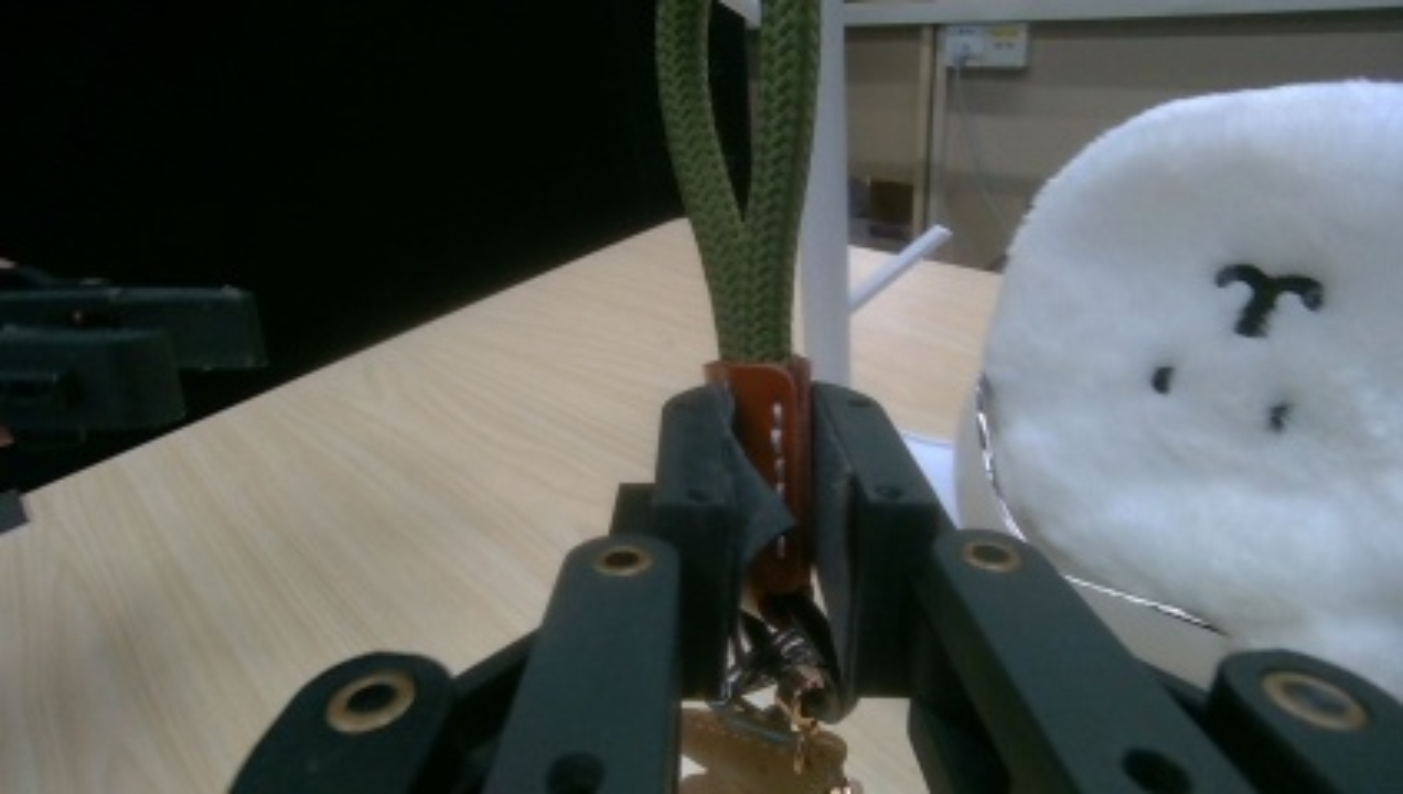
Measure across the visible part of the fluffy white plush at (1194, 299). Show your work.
Actual size ≈ 12.4 cm
Edge pixels: (1194, 100), (1194, 610)
Apparent size = 610 − 100 = 510 px
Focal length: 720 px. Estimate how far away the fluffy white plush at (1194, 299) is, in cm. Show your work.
Depth = focal length × actual size ÷ apparent size = 720 × 12.4 ÷ 510 = 17.5 cm
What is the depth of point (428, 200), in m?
0.99
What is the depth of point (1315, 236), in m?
0.16
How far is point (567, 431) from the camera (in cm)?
39.5
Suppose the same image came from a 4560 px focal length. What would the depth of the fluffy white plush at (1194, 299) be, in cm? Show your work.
Depth = focal length × actual size ÷ apparent size = 4560 × 12.4 ÷ 510 = 110.9 cm
